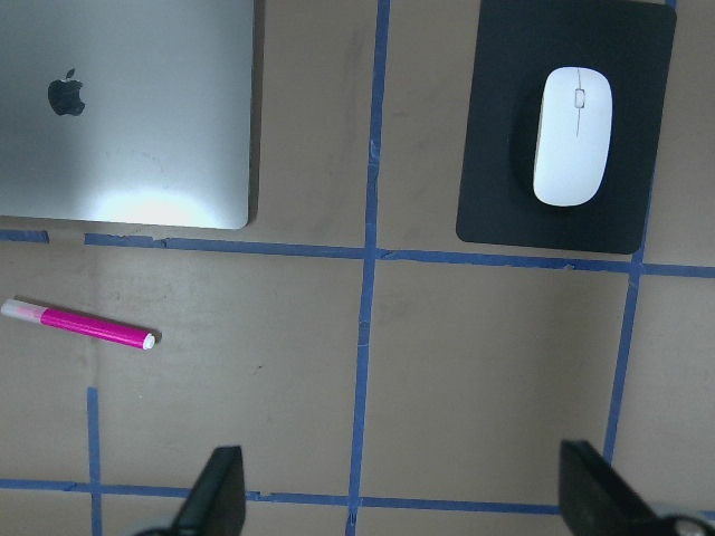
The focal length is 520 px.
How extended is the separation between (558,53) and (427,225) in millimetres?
178

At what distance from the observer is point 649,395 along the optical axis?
484mm

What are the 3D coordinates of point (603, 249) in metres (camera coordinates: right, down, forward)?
(0.216, -0.016, 0.459)

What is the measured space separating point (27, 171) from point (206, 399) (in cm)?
25.0

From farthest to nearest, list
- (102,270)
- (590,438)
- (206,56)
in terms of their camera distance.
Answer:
(590,438) > (102,270) > (206,56)

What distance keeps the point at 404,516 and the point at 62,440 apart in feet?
1.093

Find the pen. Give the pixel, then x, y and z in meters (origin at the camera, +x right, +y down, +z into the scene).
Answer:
(79, 323), at (-0.248, 0.049, 0.459)

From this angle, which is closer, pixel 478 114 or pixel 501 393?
pixel 478 114

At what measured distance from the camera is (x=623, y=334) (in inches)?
18.64

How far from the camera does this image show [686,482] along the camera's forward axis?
49.9 cm

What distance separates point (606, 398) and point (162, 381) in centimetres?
41.1

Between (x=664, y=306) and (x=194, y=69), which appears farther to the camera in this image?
(x=664, y=306)

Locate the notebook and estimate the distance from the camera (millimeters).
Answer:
[122,112], 431 millimeters

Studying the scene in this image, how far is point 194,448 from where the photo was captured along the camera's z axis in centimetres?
48.9

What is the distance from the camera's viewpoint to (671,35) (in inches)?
16.95

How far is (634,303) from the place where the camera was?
46.9cm

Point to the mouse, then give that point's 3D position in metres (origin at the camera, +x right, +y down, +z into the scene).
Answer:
[573, 136], at (0.173, -0.107, 0.421)

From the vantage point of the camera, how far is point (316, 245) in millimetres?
457

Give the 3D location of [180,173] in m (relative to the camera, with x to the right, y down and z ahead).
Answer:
(-0.152, -0.080, 0.441)

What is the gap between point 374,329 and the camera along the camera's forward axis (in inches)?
18.54
